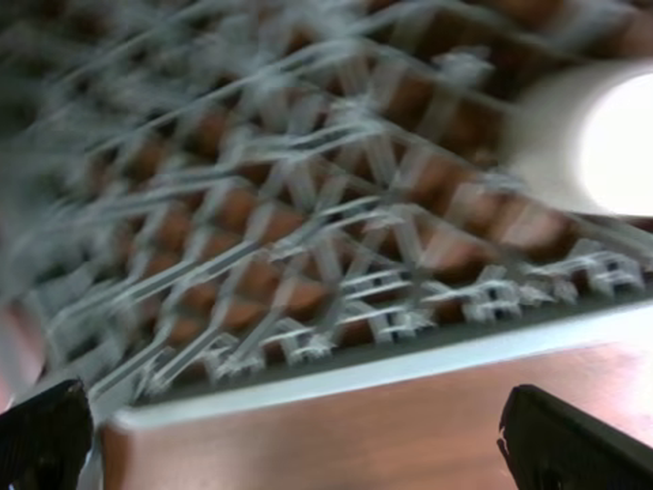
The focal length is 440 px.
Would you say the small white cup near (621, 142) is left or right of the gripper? right
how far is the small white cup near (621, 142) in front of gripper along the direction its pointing ~9.6 cm
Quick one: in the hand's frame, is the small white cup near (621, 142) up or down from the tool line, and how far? up 3.7 cm
